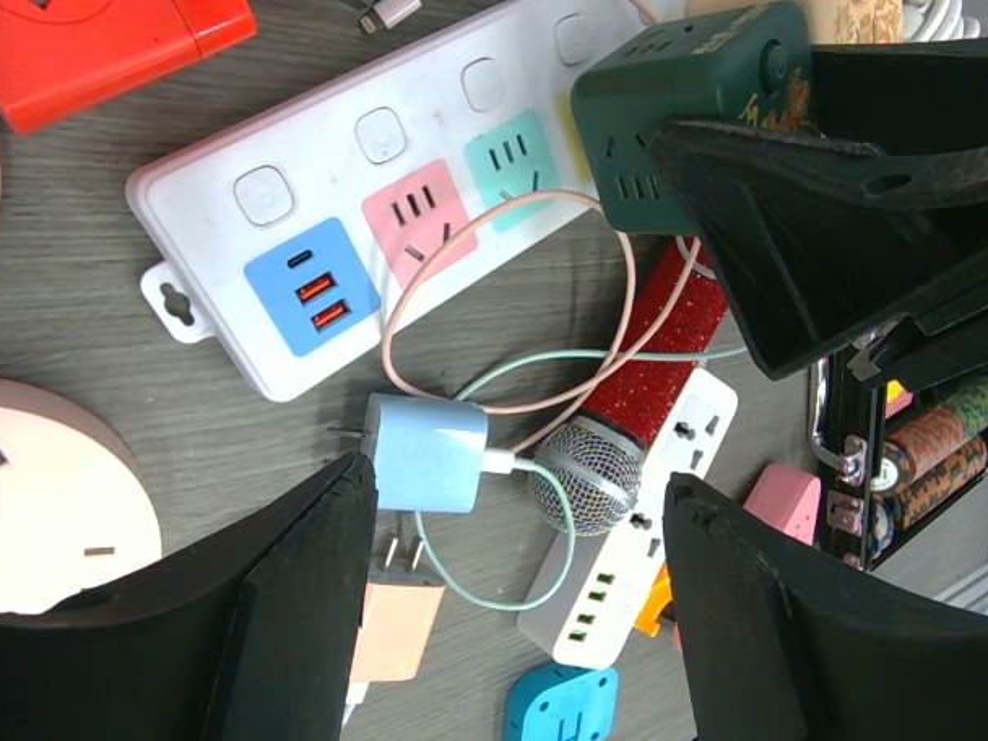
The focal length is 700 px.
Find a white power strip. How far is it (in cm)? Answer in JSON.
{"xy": [579, 624], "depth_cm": 33.7}
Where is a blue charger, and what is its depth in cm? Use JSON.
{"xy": [561, 699], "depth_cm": 36.8}
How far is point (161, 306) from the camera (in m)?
0.219
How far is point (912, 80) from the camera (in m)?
0.206
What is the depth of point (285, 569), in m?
0.090
